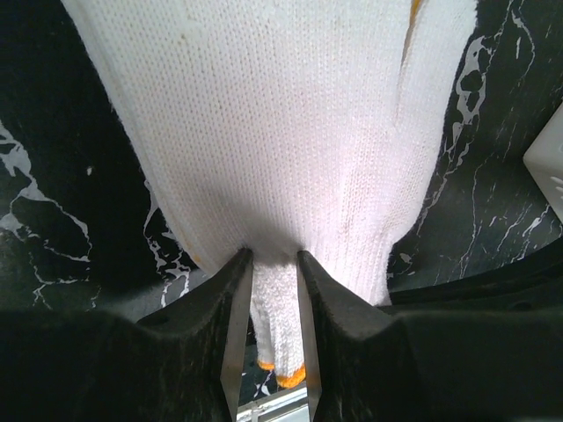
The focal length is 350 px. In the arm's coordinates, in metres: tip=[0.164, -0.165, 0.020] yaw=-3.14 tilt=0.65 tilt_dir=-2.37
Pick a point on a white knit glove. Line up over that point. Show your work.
White knit glove: pixel (282, 120)
Where the gripper would land: (273, 257)
Gap right in the picture ~ 0.003 m
Gap up in the picture ~ 0.058 m
Picture right, in the arm's axes = (cos(yaw), sin(yaw)) = (cos(-3.14), sin(-3.14)) = (-1.000, -0.002)
Picture up, in the arm's axes = (-sin(yaw), cos(yaw)) = (0.002, -1.000)
Move = gap right * picture right + gap up * picture up = 0.003 * (-1.000, -0.002) + 0.058 * (0.002, -1.000) = (-0.003, -0.058) m
Goal = tip + move = (0.164, -0.165) + (-0.003, -0.058) = (0.161, -0.223) m
Distance to move = sqrt((-0.003)**2 + (-0.058)**2) = 0.058 m
Lined up to begin with (within 0.02 m)? 0.058 >= 0.02, so no
